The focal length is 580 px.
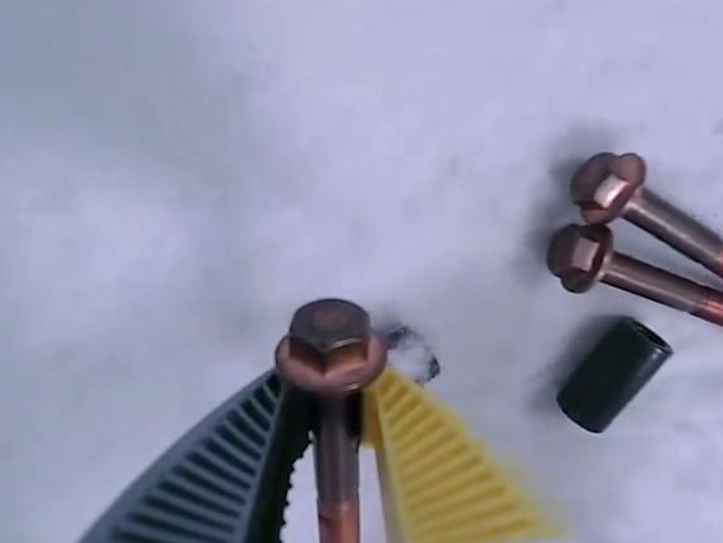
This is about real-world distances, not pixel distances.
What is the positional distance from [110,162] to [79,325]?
0.177 feet

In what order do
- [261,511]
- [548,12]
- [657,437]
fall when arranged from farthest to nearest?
[657,437] → [548,12] → [261,511]

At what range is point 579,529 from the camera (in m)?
0.21

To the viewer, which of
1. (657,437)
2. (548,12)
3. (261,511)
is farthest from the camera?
(657,437)

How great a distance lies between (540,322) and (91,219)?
14.2 centimetres

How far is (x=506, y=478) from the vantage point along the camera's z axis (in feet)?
0.30

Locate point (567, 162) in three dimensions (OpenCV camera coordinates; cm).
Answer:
(5.9, -3.1, 16.6)

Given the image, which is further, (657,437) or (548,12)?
(657,437)

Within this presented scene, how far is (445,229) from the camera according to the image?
0.17m

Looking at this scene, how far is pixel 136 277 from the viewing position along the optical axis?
179 mm

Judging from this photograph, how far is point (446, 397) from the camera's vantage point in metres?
0.19

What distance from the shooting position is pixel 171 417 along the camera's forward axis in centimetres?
19.5

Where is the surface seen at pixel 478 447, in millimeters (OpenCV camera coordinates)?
(20, 30, 99)

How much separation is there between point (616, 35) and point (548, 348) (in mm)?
93

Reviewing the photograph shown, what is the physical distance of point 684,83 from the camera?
0.16m

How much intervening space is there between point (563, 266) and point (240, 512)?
0.381ft

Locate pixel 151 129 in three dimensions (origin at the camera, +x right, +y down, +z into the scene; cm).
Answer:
(-5.9, -4.0, 16.5)

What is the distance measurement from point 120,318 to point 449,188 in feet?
0.36

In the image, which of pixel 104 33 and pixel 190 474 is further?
pixel 104 33

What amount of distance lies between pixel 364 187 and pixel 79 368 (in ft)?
0.36

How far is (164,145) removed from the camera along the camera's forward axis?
16.6cm

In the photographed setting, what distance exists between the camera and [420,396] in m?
0.11

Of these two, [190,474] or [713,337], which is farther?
[713,337]
